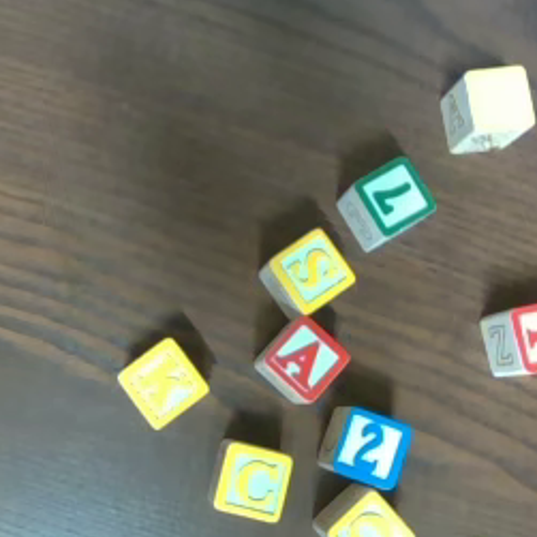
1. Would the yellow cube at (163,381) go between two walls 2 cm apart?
No
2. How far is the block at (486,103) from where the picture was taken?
Looking through the camera, the block at (486,103) is about 0.325 m away.
